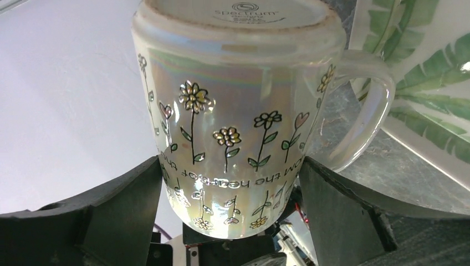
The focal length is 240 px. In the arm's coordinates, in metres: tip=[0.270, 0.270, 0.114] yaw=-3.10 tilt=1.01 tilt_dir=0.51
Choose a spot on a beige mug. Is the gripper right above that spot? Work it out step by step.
Beige mug: pixel (244, 61)
Going straight down, the gripper lands at: (352, 76)
Gap right in the picture ~ -0.009 m
Gap up in the picture ~ 0.084 m
Picture right, in the arm's axes = (cos(yaw), sin(yaw)) = (cos(-3.10), sin(-3.10)) = (-0.999, -0.042)
Picture up, in the arm's axes = (-sin(yaw), cos(yaw)) = (0.042, -0.999)
Move = gap right * picture right + gap up * picture up = -0.009 * (-0.999, -0.042) + 0.084 * (0.042, -0.999) = (0.013, -0.084) m
New position = tip + move = (0.270, 0.270) + (0.013, -0.084) = (0.283, 0.186) m
Length of the move = sqrt(0.013**2 + (-0.084)**2) = 0.085 m
Lined up (within 0.02 m)? 0.085 >= 0.02, so no
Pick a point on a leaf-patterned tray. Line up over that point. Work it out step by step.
Leaf-patterned tray: pixel (413, 31)
Going straight down, the gripper lands at: (352, 76)
Gap right in the picture ~ 0.008 m
Gap up in the picture ~ 0.053 m
Picture right, in the arm's axes = (cos(yaw), sin(yaw)) = (cos(-3.10), sin(-3.10)) = (-0.999, -0.042)
Picture up, in the arm's axes = (-sin(yaw), cos(yaw)) = (0.042, -0.999)
Move = gap right * picture right + gap up * picture up = 0.008 * (-0.999, -0.042) + 0.053 * (0.042, -0.999) = (-0.006, -0.053) m
New position = tip + move = (0.270, 0.270) + (-0.006, -0.053) = (0.264, 0.217) m
Length of the move = sqrt((-0.006)**2 + (-0.053)**2) = 0.053 m
Lined up before the move (within 0.02 m)? 0.053 >= 0.02, so no
